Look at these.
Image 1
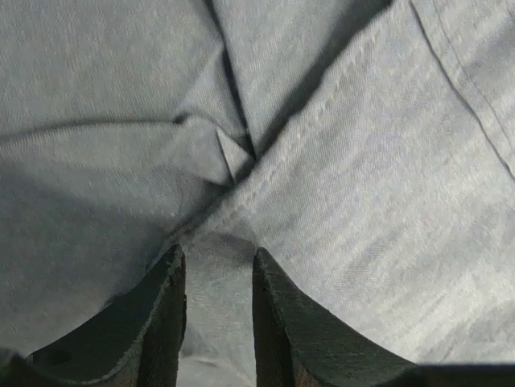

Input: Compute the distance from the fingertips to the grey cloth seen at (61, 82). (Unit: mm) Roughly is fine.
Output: 68
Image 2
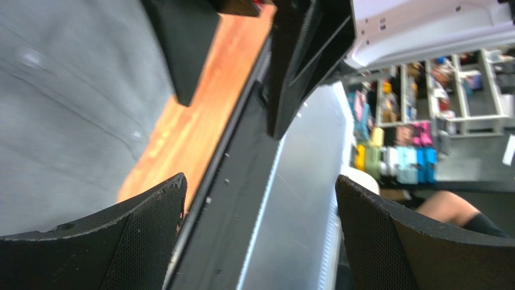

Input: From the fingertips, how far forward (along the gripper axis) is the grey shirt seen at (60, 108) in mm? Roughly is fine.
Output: 62
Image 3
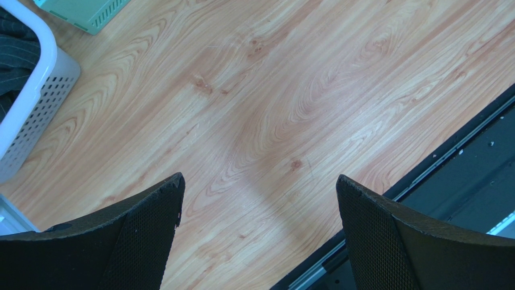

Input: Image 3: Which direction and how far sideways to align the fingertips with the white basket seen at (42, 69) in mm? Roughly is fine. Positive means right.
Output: -216
